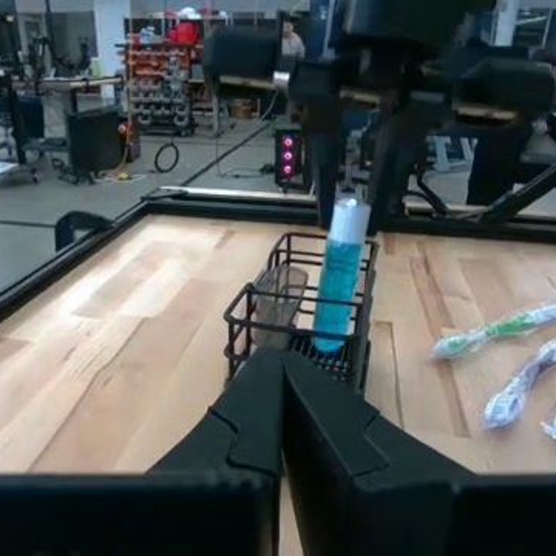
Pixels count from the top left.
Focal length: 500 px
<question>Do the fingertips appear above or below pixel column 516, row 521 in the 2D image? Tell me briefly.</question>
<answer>The fingertips appear above pixel column 516, row 521 in the 2D image.</answer>
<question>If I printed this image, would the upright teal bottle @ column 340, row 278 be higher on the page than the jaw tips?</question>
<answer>Yes.</answer>
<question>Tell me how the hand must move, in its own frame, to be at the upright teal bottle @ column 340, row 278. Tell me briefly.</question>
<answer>It's 5.7 centimeters right, 4.9 centimeters down and 20.2 centimeters forward.</answer>
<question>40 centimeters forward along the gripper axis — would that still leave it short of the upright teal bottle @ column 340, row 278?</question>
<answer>No</answer>
